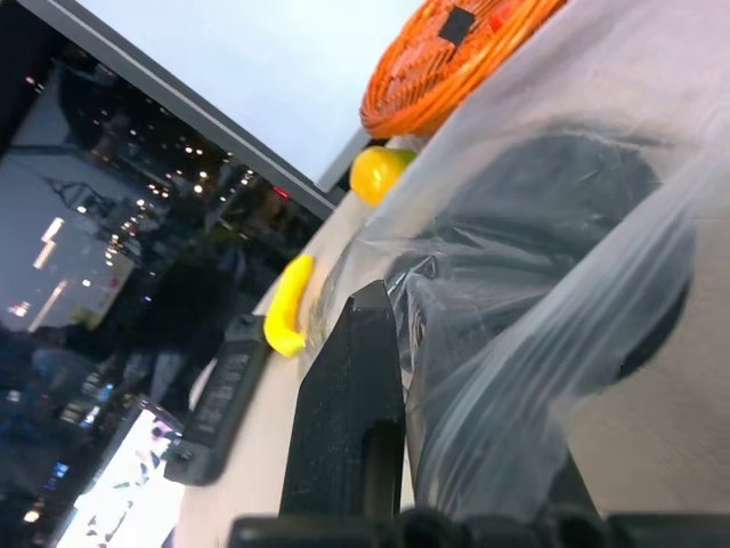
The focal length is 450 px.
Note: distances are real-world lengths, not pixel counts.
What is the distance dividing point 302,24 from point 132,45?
0.25 m

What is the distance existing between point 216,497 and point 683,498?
1.391 feet

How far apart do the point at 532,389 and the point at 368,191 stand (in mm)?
379

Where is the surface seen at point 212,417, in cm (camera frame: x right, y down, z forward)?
(-16.8, 16.3, 50.7)

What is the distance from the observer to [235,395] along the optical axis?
501 millimetres

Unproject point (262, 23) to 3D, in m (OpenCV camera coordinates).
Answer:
(-0.149, -0.375, 0.676)

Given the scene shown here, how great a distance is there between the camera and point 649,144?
0.16m

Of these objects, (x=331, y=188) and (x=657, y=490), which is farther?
(x=331, y=188)

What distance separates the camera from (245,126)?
2.445 ft

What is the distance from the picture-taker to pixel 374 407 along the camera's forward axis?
2.62 inches

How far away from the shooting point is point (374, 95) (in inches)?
20.31

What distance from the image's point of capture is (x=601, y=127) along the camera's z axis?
0.17 metres

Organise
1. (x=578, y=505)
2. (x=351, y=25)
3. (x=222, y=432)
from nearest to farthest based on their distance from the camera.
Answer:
(x=578, y=505), (x=222, y=432), (x=351, y=25)

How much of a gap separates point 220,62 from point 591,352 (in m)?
0.73

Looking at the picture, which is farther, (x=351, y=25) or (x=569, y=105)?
(x=351, y=25)

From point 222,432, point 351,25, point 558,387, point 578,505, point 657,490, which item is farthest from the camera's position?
point 351,25

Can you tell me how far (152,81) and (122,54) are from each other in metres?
0.05

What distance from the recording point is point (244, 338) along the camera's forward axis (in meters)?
0.56

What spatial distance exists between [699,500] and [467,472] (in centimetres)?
13.3

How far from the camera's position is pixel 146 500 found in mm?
725

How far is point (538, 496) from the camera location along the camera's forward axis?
74mm

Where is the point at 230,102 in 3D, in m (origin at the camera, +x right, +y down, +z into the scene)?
(-0.210, -0.274, 0.724)

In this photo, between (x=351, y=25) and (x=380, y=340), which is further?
(x=351, y=25)
